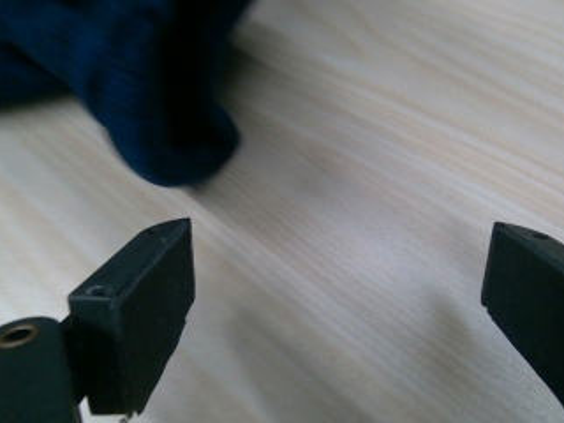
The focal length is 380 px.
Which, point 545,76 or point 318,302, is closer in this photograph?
point 318,302

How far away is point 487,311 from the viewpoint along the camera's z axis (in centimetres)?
10.8

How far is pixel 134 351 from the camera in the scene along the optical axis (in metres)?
0.07

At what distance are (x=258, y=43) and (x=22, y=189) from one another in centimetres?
11.2

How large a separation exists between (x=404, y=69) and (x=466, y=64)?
0.086 feet

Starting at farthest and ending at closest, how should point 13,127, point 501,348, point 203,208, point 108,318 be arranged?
1. point 13,127
2. point 203,208
3. point 501,348
4. point 108,318

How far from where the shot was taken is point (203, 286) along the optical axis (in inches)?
4.83

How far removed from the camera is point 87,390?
0.07 metres

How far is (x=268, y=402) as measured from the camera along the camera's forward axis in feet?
0.35

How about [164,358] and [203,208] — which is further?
[203,208]

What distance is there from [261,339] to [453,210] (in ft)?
0.25

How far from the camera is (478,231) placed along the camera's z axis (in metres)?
0.12

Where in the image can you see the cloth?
[166, 106]

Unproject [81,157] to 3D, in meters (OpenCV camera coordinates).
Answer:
(-0.076, -0.021, 0.150)

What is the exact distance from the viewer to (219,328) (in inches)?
4.58

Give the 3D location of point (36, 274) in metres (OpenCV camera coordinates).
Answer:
(-0.081, 0.021, 0.129)

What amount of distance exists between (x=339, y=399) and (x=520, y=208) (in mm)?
87

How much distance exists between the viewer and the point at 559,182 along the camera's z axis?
0.13 meters
